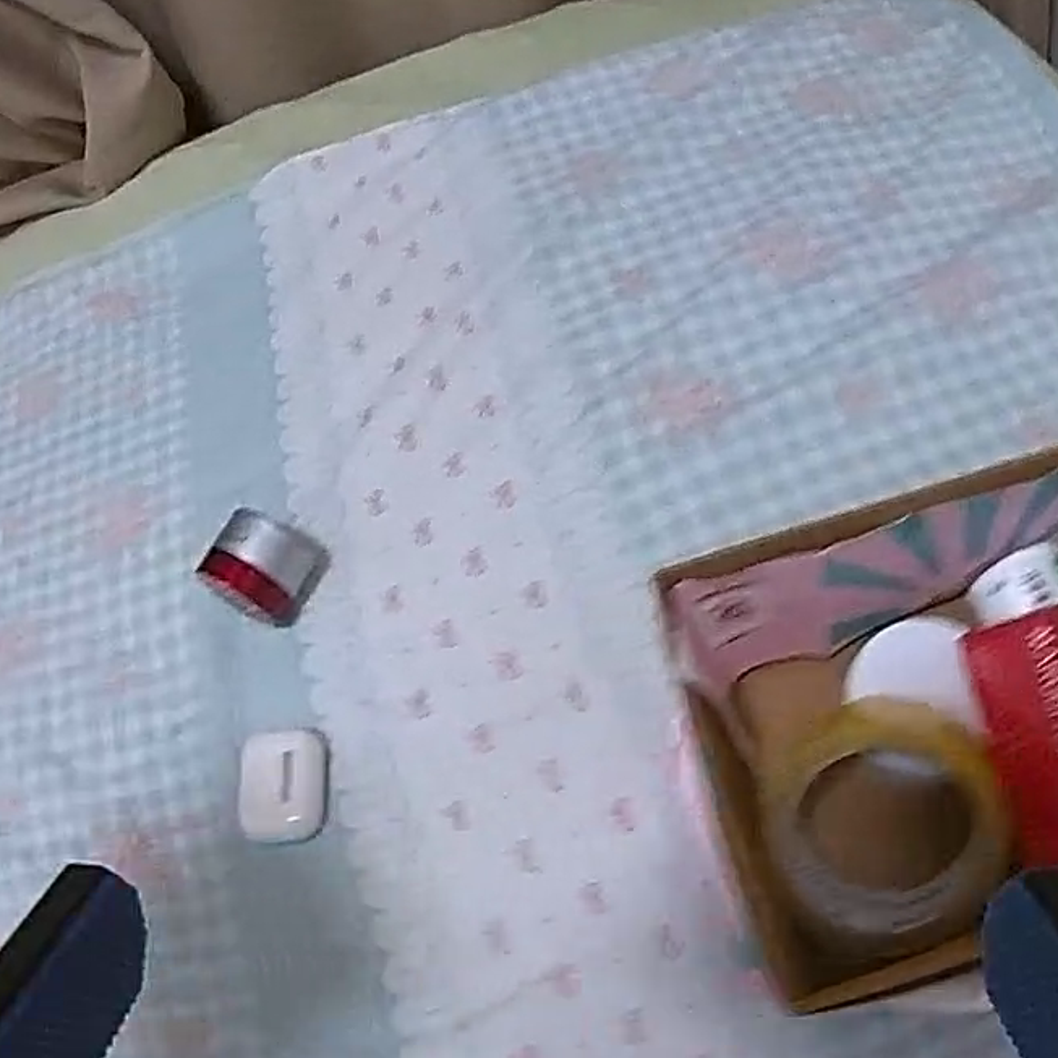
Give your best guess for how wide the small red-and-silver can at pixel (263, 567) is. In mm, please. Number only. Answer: 52
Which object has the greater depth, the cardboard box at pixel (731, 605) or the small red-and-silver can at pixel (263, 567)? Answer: small red-and-silver can
